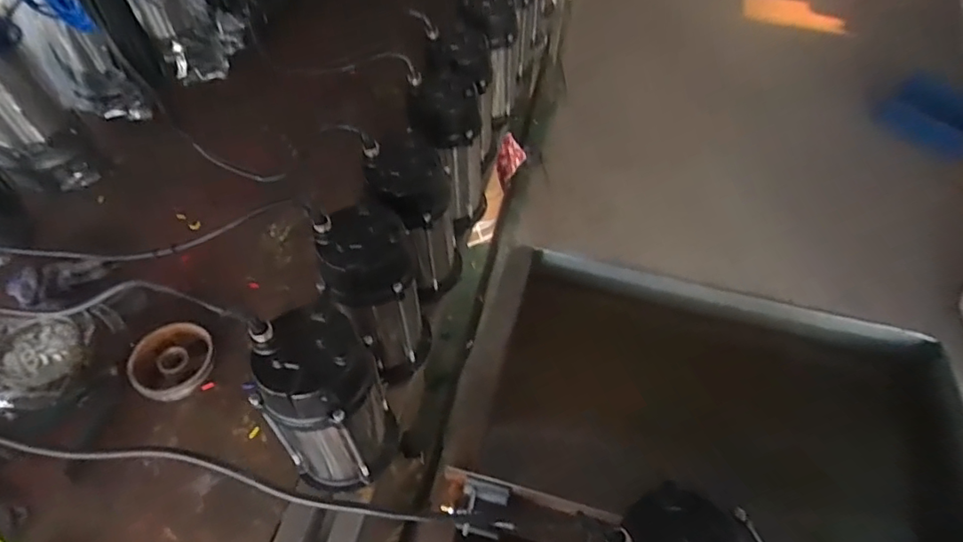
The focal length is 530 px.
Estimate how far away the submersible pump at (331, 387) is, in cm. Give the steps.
Edges: (270, 320), (375, 477)
Actual size: about 22.8 cm
Size in pixels = sqrt((375 - 270)^2 + (477 - 320)^2) = 189 px
Distance = focal length * actual size / size in pixels = 530 * 22.8 / 189 = 63.9 cm
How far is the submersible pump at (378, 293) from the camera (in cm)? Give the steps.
Edges: (351, 206), (396, 384)
Actual size: about 25.6 cm
Size in pixels = sqrt((396 - 351)^2 + (384 - 206)^2) = 184 px
Distance = focal length * actual size / size in pixels = 530 * 25.6 / 184 = 73.7 cm
